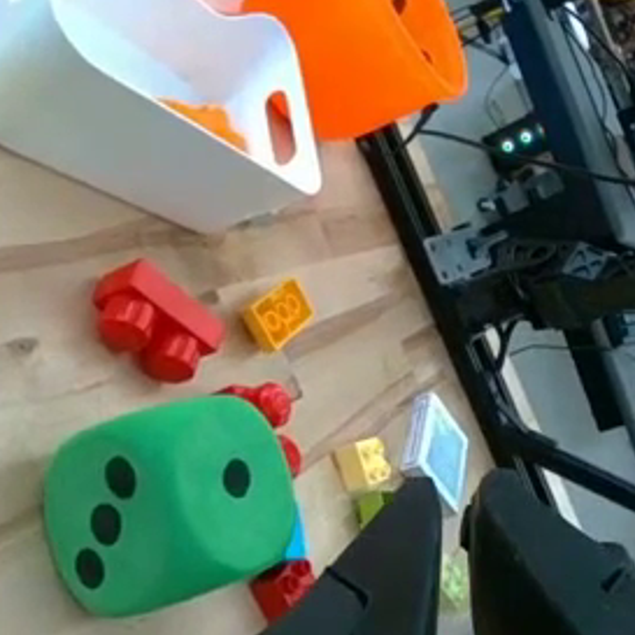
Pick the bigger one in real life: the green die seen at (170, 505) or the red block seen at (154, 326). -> The green die.
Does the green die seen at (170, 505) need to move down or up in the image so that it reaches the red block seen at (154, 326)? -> Up.
